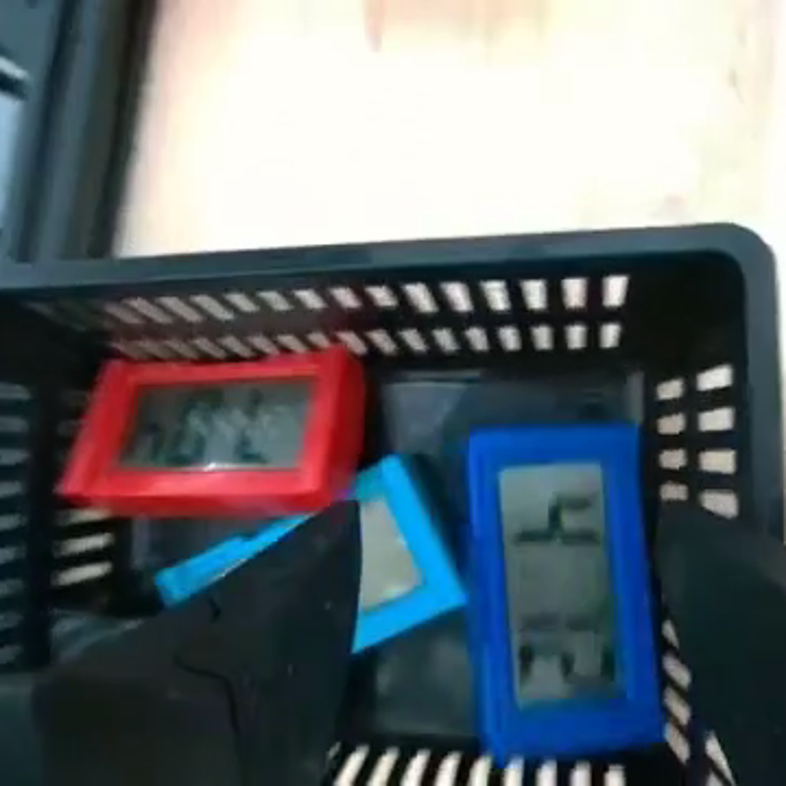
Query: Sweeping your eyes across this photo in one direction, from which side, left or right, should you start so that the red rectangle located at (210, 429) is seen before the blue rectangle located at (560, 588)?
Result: left
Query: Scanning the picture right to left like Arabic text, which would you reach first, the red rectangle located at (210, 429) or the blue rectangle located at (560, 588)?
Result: the blue rectangle
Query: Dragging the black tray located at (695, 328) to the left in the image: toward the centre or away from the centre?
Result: toward the centre
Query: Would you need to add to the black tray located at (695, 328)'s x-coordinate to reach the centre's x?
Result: no
